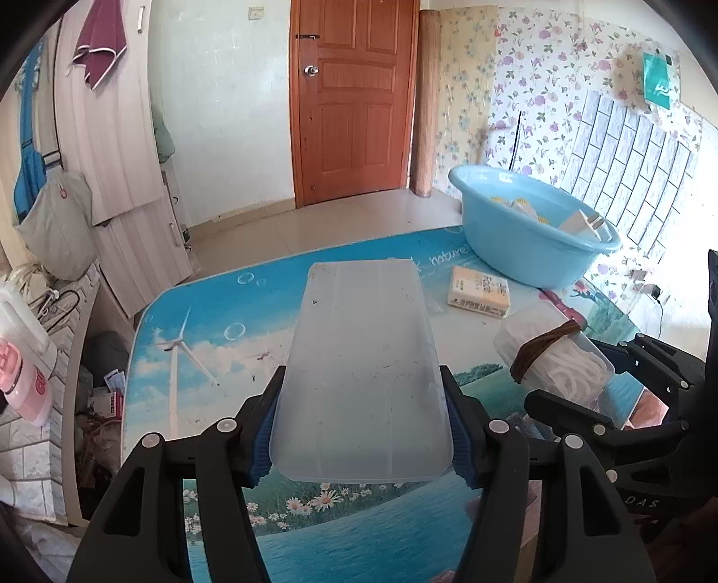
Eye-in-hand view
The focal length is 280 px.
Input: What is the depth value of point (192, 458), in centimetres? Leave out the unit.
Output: 6.1
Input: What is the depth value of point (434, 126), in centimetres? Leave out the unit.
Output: 157.1
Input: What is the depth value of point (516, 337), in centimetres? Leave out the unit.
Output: 14.7
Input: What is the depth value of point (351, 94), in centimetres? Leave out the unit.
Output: 133.6
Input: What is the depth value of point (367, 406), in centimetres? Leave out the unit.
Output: 9.0
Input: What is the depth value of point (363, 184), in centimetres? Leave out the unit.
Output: 181.5
